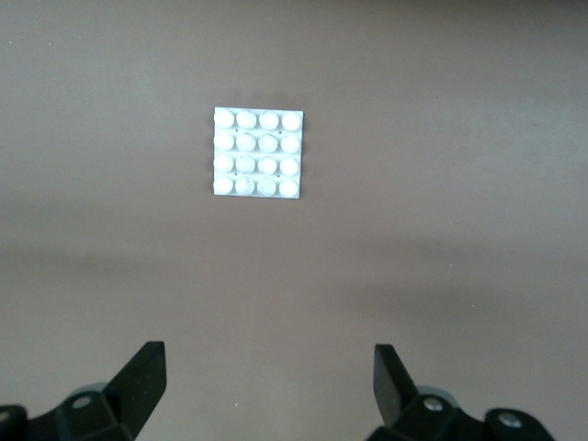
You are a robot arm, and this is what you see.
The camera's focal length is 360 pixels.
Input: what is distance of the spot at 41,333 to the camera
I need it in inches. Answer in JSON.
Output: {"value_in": 22.9}
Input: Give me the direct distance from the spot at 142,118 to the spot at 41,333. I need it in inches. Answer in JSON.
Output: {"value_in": 15.5}
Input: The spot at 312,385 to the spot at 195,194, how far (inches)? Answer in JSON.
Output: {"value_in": 14.6}
